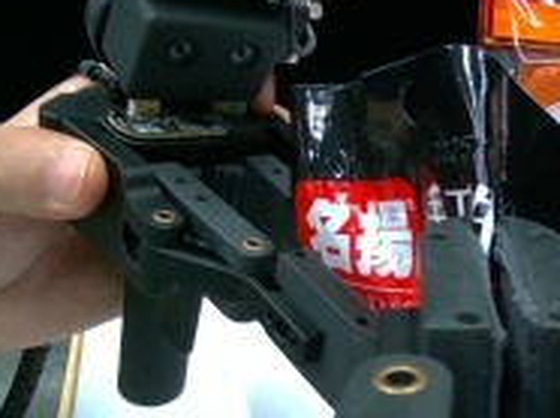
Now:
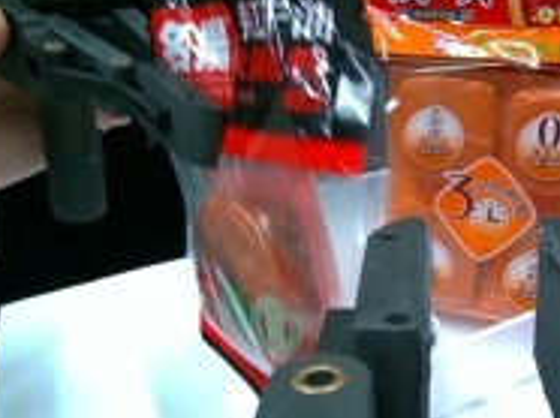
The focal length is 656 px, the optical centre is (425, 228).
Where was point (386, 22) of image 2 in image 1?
[522, 4]
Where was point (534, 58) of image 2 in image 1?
out of view
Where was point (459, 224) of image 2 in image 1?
out of view
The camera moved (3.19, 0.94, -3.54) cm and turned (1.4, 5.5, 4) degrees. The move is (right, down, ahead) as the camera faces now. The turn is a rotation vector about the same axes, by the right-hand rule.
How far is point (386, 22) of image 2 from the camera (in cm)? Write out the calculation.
Same point in image 1: (522, 4)
Lens distortion: small
Corrected for the turn = (522, 4) rotated by (-1.4, -5.5, -4) degrees = (443, 20)
Disparity in x = 443 - 386 = 57 px
Pixels from centre = 443 - 425 = 18 px
Depth = (focal length * move right - pixels from centre * move ahead) / disparity = (656 * 3.19 - 18 * (-3.54)) / 57 = (2092.64 - (-63.72)) / 57 = 2156.36 / 57 = 37.8 cm
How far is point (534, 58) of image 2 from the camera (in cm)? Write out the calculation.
Same point in image 1: out of view, so can't triangulate
Estimated depth ~ 36.2 cm
